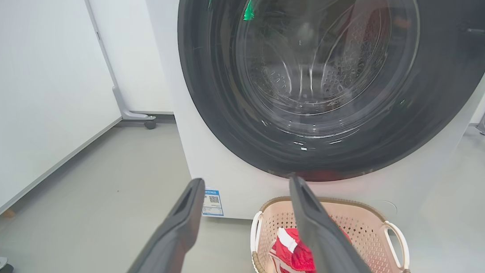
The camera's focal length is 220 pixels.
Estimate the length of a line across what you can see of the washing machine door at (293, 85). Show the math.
Actual span ≈ 42.7 cm
Edges: (187, 85), (476, 85)
Apparent span = 476 − 187 = 289 px
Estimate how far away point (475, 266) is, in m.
0.460
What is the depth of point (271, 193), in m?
0.519
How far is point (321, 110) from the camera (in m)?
0.429
